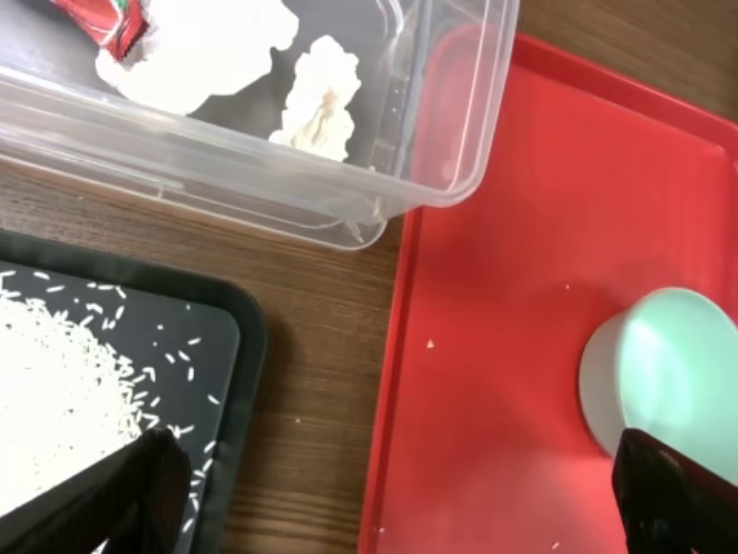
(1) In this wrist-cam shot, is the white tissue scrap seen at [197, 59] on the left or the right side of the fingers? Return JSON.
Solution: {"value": "left"}
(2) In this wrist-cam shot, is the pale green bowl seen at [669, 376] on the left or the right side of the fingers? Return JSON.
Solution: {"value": "right"}
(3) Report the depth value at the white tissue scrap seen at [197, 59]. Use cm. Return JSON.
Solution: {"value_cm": 23.5}
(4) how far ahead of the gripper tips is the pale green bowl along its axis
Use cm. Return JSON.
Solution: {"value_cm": 19.8}
